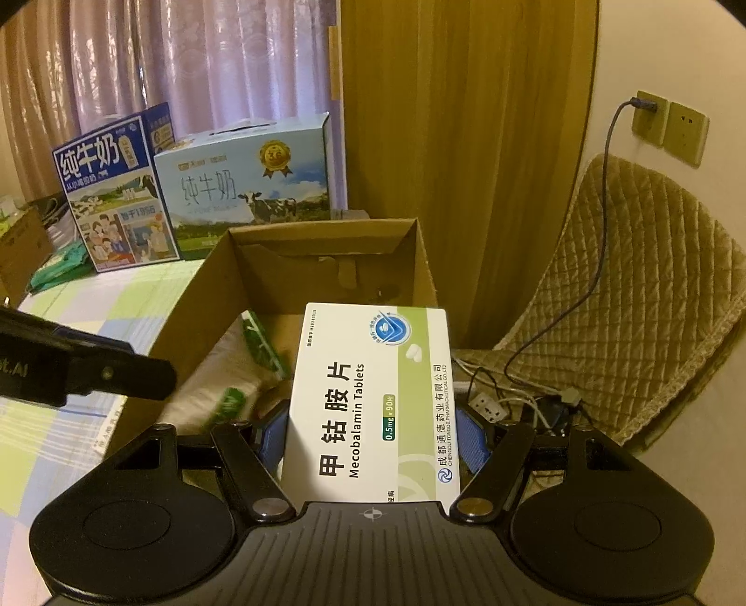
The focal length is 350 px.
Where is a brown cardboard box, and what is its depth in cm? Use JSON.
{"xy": [268, 270], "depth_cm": 38.9}
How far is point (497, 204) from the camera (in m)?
0.677
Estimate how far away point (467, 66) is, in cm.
47.5
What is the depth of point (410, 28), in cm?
42.5
